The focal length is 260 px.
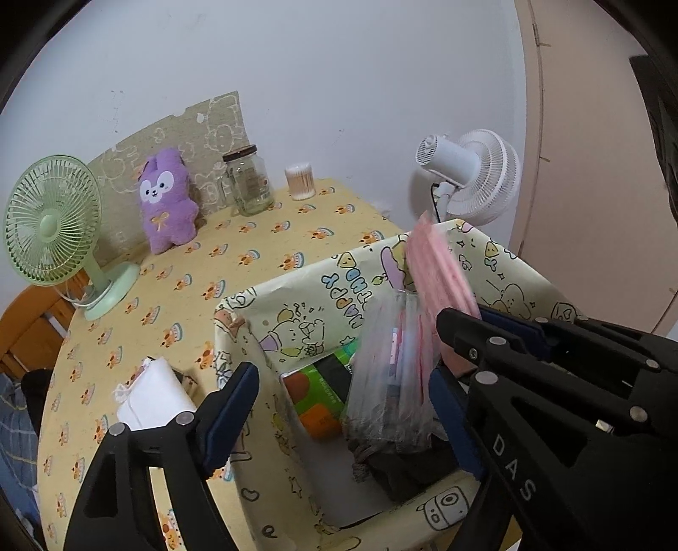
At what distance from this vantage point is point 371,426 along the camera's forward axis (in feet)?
0.403

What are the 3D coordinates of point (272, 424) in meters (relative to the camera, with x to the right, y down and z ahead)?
(-0.039, 0.071, 0.128)

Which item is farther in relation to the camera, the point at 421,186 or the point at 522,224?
the point at 522,224

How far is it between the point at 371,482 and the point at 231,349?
0.379 ft

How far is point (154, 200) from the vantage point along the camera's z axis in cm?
40.5

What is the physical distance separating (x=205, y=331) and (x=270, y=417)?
18.8 cm

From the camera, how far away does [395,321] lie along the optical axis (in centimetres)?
16.1

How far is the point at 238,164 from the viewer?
0.432 meters

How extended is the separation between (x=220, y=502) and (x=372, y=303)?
0.199 meters

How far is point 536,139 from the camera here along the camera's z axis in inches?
26.84

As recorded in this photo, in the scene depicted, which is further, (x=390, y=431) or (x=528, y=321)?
(x=390, y=431)

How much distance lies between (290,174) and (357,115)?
0.270m

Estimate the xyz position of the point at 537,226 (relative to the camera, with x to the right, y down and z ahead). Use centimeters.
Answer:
(86.1, -30.8, 88.3)

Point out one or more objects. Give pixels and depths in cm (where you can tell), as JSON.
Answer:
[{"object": "glass jar", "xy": [249, 180]}, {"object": "green desk fan", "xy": [52, 224]}, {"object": "green-and-orange packet", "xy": [315, 393], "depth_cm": 17.1}, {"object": "fabric storage bin", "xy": [500, 262], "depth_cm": 15.8}, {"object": "cotton swab container", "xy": [299, 180], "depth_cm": 49.6}, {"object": "clear plastic pouch", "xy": [392, 368]}]

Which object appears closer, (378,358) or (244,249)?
(378,358)

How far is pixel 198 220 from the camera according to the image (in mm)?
546

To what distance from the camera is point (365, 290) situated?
0.611ft

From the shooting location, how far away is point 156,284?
376 millimetres
